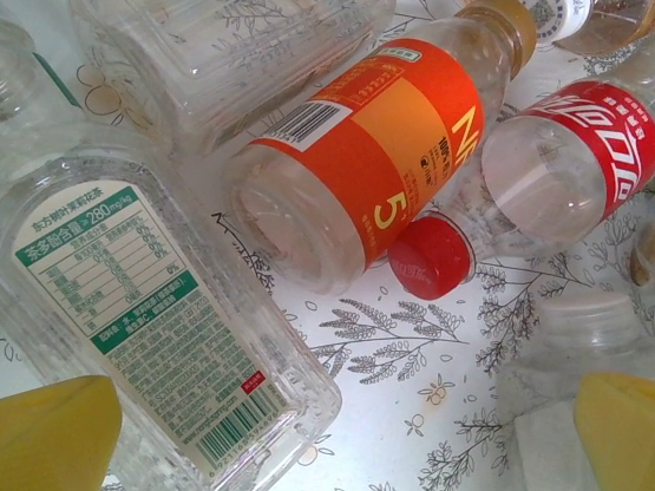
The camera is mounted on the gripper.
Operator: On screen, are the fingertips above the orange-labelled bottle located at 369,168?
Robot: no
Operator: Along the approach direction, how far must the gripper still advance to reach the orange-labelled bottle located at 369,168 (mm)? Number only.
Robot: 63
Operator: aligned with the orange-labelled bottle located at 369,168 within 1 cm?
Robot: no
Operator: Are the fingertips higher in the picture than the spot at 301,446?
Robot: yes
